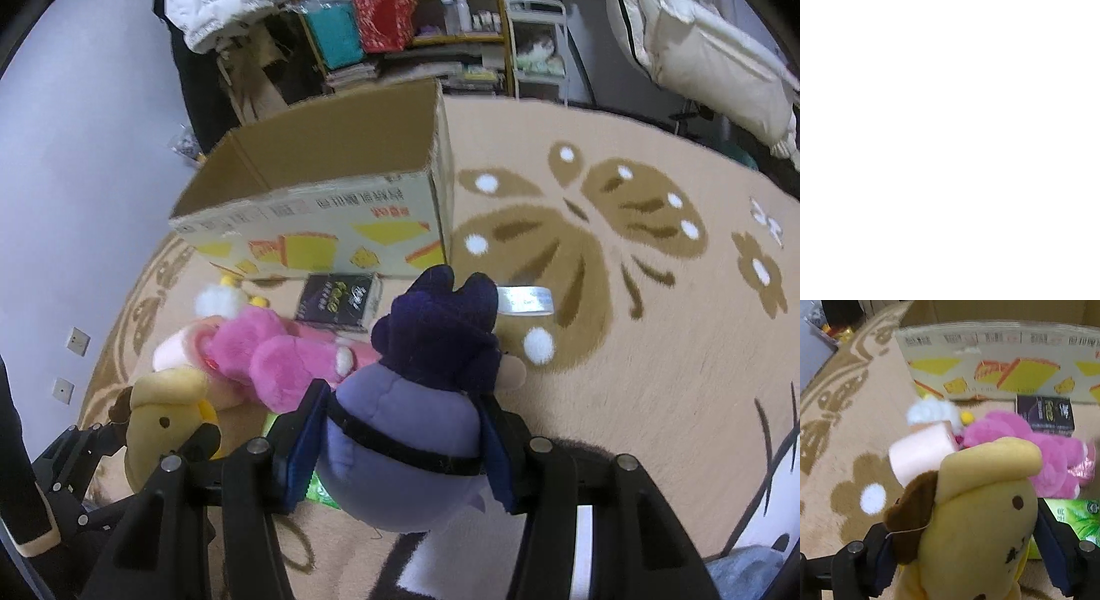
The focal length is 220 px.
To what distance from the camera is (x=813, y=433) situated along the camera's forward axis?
313 millimetres

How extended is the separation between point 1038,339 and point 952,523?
0.581ft

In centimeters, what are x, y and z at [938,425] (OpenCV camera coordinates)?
(-0.9, -1.9, 17.2)

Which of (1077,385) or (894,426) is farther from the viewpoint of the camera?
(894,426)

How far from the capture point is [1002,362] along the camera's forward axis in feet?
0.687

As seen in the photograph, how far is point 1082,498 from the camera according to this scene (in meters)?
0.191

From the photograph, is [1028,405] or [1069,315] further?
[1069,315]

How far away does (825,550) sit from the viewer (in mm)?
204

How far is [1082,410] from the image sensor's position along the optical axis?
24.0 cm

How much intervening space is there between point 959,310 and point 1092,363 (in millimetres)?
211

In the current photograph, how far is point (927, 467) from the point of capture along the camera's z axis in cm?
16.3

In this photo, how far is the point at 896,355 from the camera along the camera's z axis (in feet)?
1.171

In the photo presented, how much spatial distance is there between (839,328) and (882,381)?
0.943 m

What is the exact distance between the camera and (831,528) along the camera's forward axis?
0.217 metres

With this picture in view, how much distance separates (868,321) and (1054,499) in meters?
0.629

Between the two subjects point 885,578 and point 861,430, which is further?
point 861,430

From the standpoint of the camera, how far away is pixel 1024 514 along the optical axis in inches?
3.53

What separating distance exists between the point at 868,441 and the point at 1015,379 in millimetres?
192

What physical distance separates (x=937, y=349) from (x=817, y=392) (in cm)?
30.1

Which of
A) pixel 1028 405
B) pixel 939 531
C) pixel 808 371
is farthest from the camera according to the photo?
pixel 808 371

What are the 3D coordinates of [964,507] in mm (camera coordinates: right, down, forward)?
(6, 22, 85)

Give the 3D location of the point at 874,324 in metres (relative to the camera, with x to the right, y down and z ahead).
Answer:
(-0.208, -0.328, 0.500)

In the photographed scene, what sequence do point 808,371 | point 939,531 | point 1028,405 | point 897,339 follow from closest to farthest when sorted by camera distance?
1. point 939,531
2. point 897,339
3. point 1028,405
4. point 808,371
